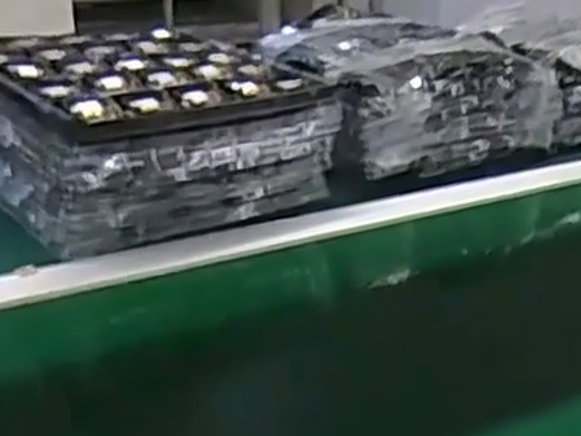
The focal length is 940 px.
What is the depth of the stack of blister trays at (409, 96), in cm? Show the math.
Endpoints: (270, 57), (545, 66)
Physical span ≈ 31.1 cm
Apparent span = sqrt((545 - 270)^2 + (66 - 57)^2) = 275 px
Distance from the camera = focal length * physical span / apparent span = 940 * 31.1 / 275 = 106.3 cm
